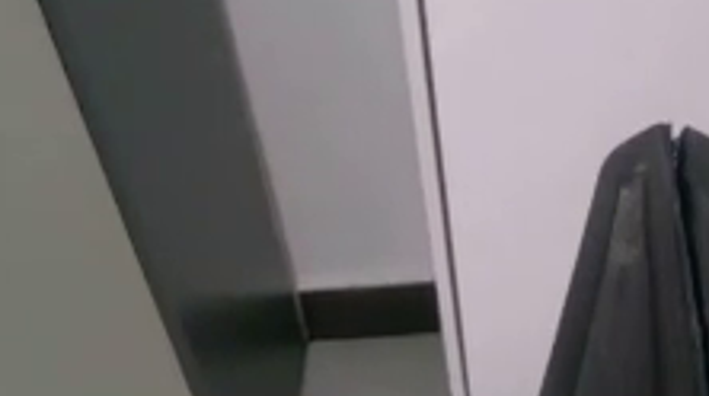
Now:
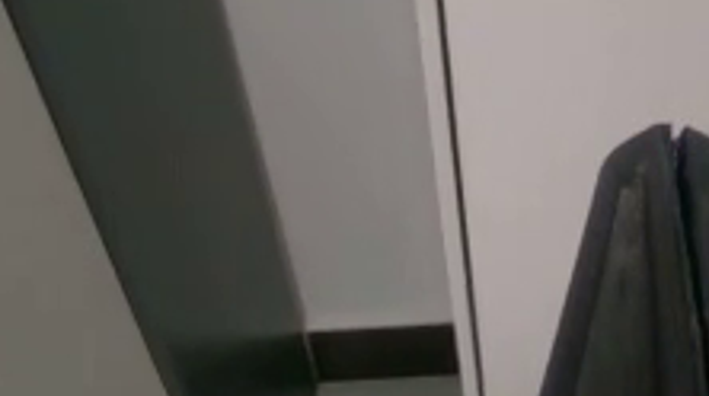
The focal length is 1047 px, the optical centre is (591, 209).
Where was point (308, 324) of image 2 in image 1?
[299, 283]
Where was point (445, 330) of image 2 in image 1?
[427, 289]
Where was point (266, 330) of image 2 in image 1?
[261, 289]
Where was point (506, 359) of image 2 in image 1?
[481, 292]
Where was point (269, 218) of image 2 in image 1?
[260, 178]
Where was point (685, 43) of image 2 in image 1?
out of view
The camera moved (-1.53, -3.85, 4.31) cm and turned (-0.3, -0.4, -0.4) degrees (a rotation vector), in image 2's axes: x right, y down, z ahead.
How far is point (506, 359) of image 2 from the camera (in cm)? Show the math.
Same point in image 1: (481, 292)
Lens distortion: small
Corrected for the turn = (481, 292) rotated by (0.3, 0.4, 0.4) degrees = (488, 286)
Shift in y = 286 - 359 = -73 px
Pixels from centre = 286 - 209 = 77 px
Depth = (focal length * move down - pixels from centre * move ahead) / shift = (1047 * (-3.85) - 77 * 4.31) / (-73) = (-4030.95 - 331.87) / (-73) = -4362.82 / (-73) = 59.8 cm
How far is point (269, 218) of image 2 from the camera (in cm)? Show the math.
Same point in image 1: (260, 178)
Lens distortion: small
Corrected for the turn = (260, 178) rotated by (0.3, 0.4, 0.4) degrees = (268, 170)
Shift in y = 170 - 218 = -48 px
Pixels from centre = 170 - 209 = -39 px
Depth = (focal length * move down - pixels from centre * move ahead) / shift = (1047 * (-3.85) - (-39) * 4.31) / (-48) = (-4030.95 - (-168.09)) / (-48) = -3862.86 / (-48) = 80.5 cm
